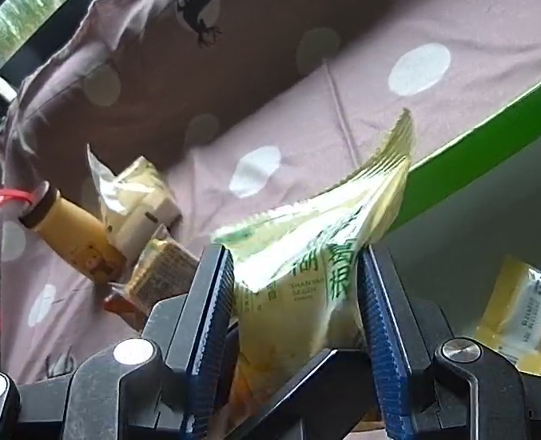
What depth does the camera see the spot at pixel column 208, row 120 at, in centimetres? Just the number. 68
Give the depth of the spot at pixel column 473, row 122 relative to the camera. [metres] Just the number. 0.36
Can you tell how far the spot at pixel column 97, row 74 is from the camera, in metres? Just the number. 0.69
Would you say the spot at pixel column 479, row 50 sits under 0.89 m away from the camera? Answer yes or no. Yes.
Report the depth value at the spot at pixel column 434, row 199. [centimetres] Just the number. 28
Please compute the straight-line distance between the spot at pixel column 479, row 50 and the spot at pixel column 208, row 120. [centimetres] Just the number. 39
